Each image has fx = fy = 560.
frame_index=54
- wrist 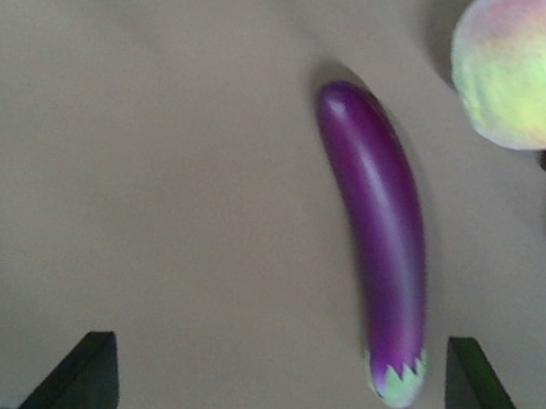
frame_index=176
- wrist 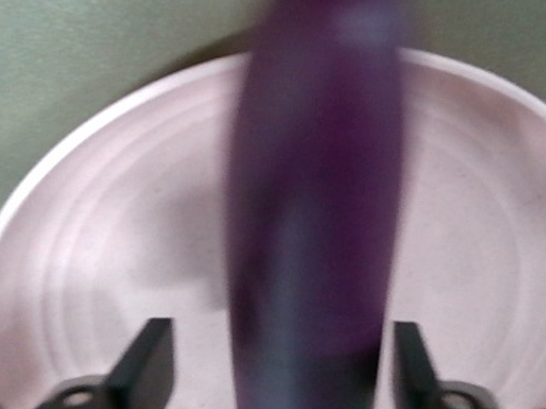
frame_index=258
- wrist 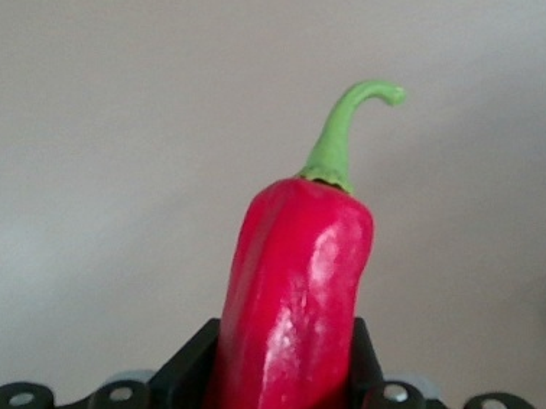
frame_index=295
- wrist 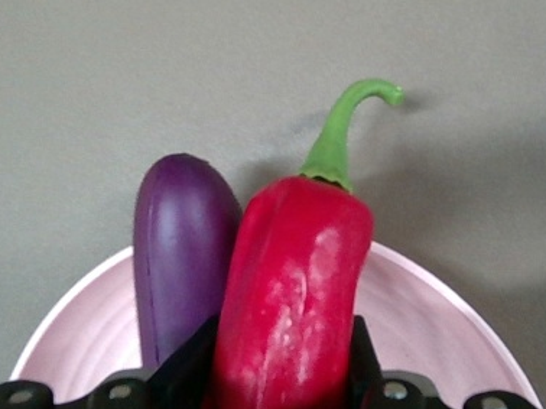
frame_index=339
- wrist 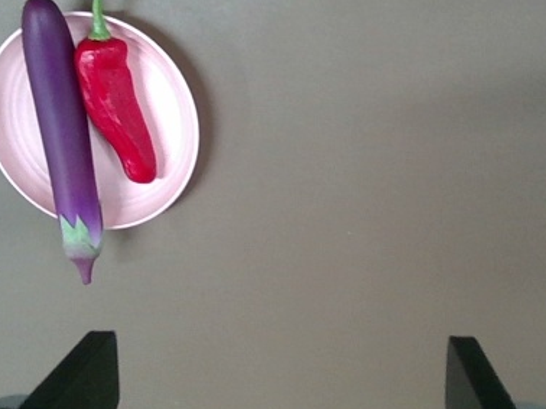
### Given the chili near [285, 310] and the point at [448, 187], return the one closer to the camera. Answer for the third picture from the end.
the chili near [285, 310]

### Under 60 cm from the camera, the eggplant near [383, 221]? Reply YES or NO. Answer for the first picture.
YES

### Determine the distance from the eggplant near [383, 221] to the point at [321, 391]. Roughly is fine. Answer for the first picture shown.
~19 cm

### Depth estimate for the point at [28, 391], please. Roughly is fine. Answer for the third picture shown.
~12 cm

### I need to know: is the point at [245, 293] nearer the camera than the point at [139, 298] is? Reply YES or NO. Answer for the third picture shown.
YES

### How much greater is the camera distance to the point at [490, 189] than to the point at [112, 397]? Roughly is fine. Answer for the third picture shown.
~29 cm

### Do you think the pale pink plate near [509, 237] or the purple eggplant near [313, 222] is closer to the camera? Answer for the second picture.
the purple eggplant

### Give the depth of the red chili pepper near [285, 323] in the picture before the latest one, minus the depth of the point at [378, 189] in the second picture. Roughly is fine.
-2 cm

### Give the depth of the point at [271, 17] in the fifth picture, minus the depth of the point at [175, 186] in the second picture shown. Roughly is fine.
31 cm

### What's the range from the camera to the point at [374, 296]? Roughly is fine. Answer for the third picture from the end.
~42 cm

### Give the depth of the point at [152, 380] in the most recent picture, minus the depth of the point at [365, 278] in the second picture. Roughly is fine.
49 cm

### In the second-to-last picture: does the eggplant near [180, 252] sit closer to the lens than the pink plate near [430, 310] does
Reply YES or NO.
YES

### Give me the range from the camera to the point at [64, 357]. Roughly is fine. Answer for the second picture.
~19 cm

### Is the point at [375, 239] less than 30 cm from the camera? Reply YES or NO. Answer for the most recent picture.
NO

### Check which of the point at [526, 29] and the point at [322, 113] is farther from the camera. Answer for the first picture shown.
the point at [322, 113]

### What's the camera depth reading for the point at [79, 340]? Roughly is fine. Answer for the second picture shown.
~19 cm

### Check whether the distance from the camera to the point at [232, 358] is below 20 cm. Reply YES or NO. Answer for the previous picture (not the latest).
YES

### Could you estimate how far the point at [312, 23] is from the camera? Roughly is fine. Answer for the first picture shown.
~29 cm

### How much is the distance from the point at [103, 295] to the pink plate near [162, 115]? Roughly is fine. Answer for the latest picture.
~21 cm

